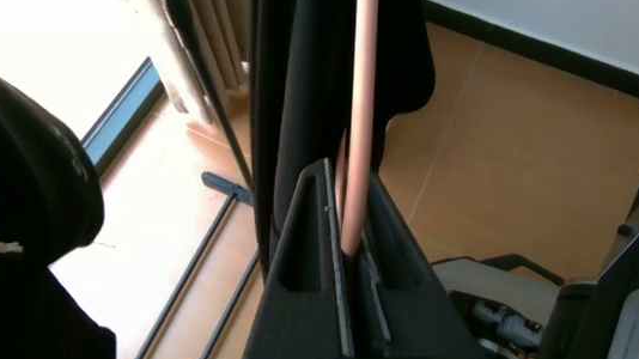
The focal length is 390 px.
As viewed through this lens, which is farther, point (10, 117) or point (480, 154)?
point (480, 154)

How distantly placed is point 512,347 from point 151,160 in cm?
125.7

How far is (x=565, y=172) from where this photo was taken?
1.336 metres

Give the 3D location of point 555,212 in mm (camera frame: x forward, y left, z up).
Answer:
(1278, -773, -108)

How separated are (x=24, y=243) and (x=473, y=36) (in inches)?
63.26

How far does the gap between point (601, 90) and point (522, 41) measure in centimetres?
34.5

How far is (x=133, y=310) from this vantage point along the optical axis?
1143 millimetres

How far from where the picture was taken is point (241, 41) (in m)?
1.287

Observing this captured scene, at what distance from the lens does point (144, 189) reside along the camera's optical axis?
1316 millimetres

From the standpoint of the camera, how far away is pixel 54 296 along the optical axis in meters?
0.418

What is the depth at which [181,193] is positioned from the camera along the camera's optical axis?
1.307 metres

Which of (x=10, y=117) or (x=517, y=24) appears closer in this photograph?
(x=10, y=117)

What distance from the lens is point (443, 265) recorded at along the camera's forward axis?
957mm

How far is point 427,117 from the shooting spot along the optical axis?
142.4 centimetres

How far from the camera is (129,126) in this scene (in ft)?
4.596

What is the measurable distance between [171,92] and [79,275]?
661 millimetres

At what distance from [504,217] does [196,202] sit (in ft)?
3.345

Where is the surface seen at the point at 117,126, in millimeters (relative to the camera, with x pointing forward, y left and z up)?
(1377, 731, 193)

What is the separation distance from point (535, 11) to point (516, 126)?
0.398m

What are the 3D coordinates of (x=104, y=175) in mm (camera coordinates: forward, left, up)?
(1337, 760, 15)
